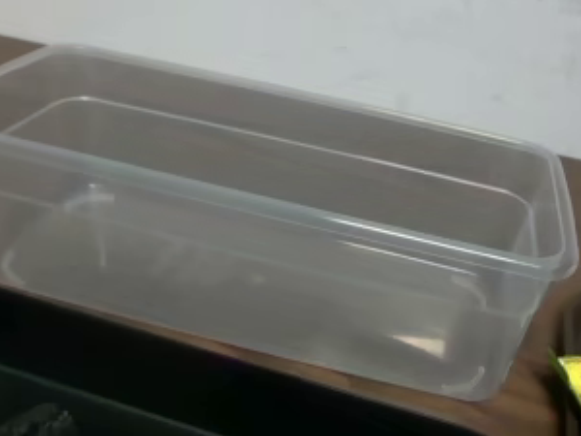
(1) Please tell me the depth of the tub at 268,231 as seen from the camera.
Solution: The camera is 0.292 meters from the tub at 268,231.
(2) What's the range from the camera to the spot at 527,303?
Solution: The spot at 527,303 sits about 0.272 meters away.
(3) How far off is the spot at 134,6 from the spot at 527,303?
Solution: About 0.494 meters, straight-line.
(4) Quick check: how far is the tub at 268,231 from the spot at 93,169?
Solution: They're about 0.082 meters apart.
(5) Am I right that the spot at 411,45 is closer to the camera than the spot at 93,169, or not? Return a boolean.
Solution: false
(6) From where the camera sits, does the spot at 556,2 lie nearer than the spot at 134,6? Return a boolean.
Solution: true
